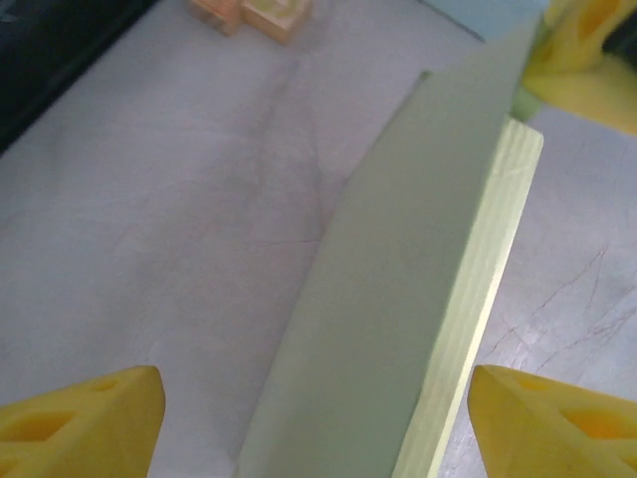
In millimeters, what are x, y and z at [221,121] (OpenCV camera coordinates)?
(-52, -67, 220)

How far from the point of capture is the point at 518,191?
0.314 ft

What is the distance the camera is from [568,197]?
22.3 cm

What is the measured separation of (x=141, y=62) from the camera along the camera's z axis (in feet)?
0.737

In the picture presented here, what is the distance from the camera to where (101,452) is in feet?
0.222

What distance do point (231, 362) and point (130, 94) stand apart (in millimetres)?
159

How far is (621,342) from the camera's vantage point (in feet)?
0.686

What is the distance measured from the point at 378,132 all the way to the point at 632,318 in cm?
17.3

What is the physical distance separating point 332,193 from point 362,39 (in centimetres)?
10.0

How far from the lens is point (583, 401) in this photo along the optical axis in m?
0.071

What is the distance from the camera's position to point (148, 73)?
0.223 metres

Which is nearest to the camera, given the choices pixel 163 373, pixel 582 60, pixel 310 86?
pixel 582 60

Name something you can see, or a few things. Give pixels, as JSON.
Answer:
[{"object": "box", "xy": [398, 299]}]

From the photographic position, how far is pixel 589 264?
21.6cm

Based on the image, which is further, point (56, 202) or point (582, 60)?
point (56, 202)

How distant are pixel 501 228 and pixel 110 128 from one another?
0.683 ft

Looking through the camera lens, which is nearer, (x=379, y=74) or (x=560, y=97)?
(x=560, y=97)

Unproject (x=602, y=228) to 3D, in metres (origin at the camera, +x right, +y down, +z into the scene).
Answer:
(0.166, -0.007, 0.221)
